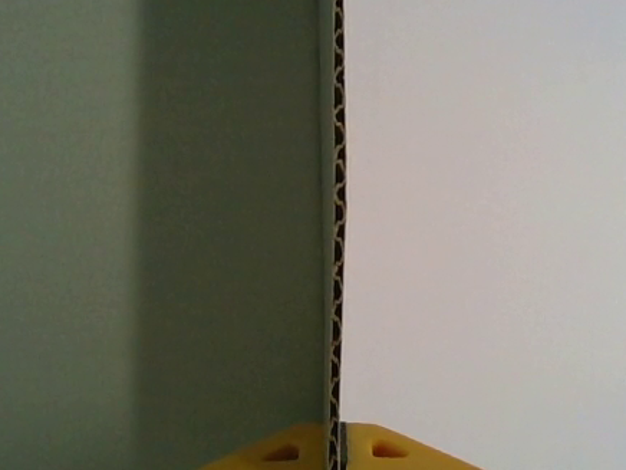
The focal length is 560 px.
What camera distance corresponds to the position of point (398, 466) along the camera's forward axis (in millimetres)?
75

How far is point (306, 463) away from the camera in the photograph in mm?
77

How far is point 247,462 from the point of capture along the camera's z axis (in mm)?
78

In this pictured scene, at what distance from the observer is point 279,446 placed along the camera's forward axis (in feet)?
0.270
